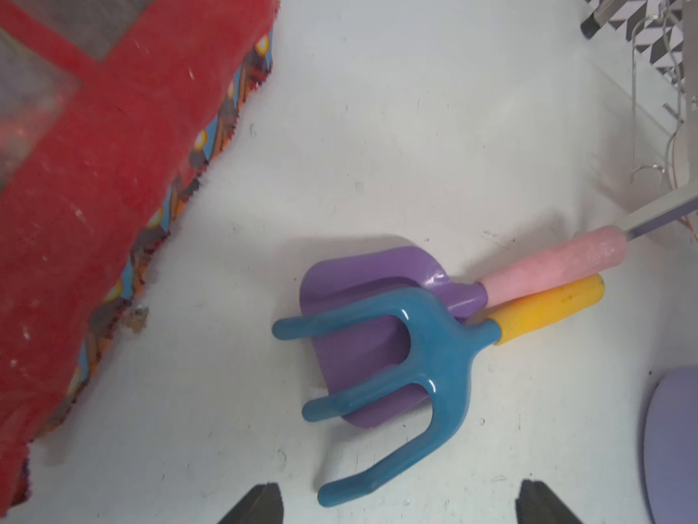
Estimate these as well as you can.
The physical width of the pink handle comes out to 23 mm.
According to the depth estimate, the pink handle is 208 mm from the camera.
